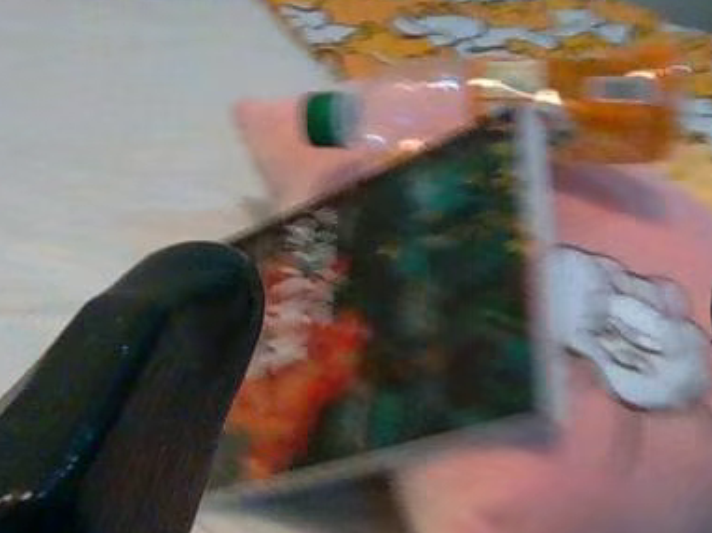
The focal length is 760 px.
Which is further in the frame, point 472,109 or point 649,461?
point 472,109

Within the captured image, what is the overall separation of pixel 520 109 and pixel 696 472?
0.158 m

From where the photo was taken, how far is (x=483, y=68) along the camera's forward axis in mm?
340

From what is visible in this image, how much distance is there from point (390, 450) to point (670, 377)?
107 mm

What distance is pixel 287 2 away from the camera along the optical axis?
104.0 centimetres

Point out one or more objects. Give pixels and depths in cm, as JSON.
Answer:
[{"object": "book", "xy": [390, 304], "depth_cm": 31.5}]

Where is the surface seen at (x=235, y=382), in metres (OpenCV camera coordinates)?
(-0.015, 0.015, 0.099)

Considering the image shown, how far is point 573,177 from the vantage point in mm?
358

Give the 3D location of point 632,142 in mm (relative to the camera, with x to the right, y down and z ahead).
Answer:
(120, -54, 317)

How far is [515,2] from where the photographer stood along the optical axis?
46.48 inches

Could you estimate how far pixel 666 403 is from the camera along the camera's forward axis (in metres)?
0.268

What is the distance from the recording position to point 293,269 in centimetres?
37.1

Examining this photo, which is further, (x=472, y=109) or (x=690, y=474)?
(x=472, y=109)

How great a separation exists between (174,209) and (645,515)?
40.7 cm

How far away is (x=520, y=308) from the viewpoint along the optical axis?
268 mm

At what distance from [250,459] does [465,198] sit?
144mm

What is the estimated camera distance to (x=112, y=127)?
676 millimetres

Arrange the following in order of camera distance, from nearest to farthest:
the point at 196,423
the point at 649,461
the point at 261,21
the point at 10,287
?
the point at 196,423, the point at 649,461, the point at 10,287, the point at 261,21
